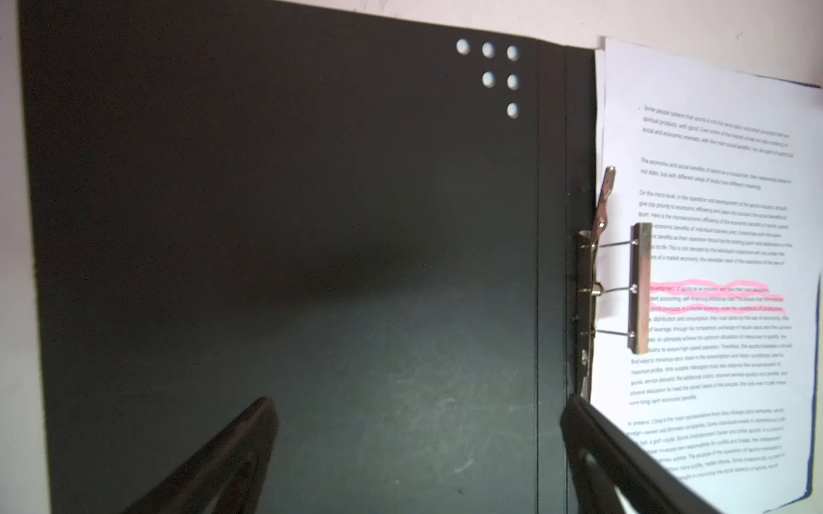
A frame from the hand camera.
- Which vertical line of a 3x3 composition grid lies farther from the metal spine clip: left or right?
1. right
2. left
- 2.
- Turning the camera which way, left or right, would succeed in moving the metal spine clip toward the centre of the frame?
1. left
2. right
- 2.
